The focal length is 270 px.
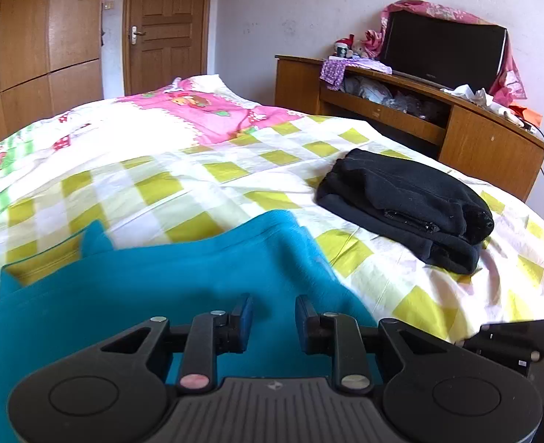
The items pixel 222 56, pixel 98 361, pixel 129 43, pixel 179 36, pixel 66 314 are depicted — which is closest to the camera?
pixel 98 361

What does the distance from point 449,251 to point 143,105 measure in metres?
0.848

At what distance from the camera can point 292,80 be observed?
4.293ft

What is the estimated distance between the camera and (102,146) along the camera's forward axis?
432 millimetres

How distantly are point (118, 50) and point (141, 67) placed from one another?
0.317m

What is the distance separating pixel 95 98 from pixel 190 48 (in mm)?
1235

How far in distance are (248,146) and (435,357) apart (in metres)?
0.500

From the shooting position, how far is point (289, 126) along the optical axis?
609 mm

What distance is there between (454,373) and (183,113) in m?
0.621

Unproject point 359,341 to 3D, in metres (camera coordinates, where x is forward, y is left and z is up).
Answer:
(0.078, -0.028, -0.038)

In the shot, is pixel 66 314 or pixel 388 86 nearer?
pixel 66 314

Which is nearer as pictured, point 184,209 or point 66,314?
point 66,314

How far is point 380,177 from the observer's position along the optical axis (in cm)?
32.9

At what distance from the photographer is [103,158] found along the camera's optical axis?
413 millimetres

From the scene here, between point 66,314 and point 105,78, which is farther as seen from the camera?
point 105,78

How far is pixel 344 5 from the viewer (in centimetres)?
131.3

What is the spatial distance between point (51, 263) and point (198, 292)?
0.185m

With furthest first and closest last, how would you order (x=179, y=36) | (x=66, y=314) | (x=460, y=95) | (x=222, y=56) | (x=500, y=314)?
(x=222, y=56) → (x=179, y=36) → (x=460, y=95) → (x=500, y=314) → (x=66, y=314)

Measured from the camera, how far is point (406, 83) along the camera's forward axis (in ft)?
2.710

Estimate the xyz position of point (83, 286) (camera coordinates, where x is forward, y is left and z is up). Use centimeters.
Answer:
(16.9, 14.4, -4.7)

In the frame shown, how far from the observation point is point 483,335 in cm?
14.1

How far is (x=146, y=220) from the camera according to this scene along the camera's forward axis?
302 mm

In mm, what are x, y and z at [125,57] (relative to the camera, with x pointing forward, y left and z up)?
(1979, 1386, 1579)
